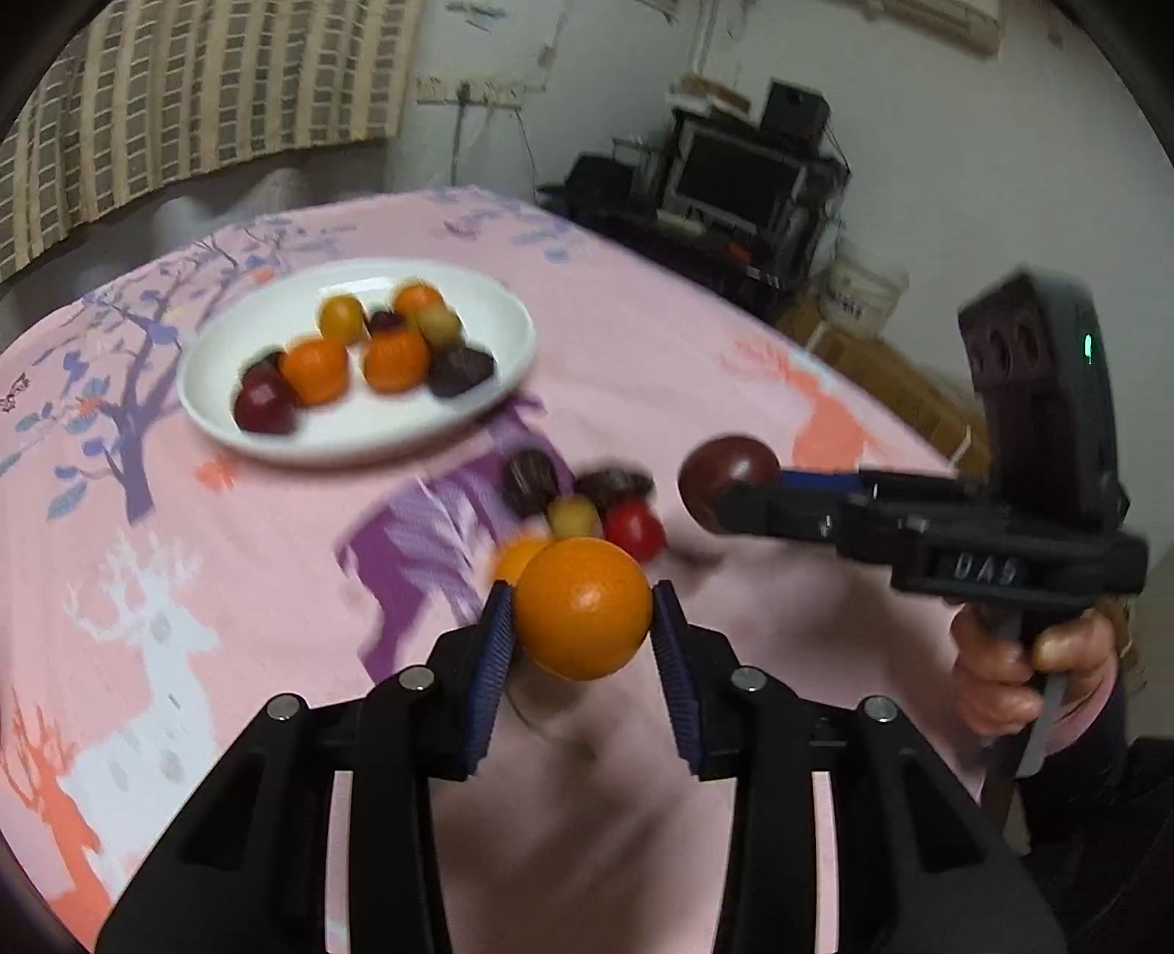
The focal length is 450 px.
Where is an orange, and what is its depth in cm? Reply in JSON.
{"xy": [580, 597], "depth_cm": 10.4}
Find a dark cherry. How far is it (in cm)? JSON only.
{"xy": [731, 459], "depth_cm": 15.9}
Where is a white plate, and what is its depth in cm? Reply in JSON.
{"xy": [226, 343], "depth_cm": 24.7}
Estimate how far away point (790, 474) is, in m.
0.18
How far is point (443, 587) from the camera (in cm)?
19.1
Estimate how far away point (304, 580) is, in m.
0.17
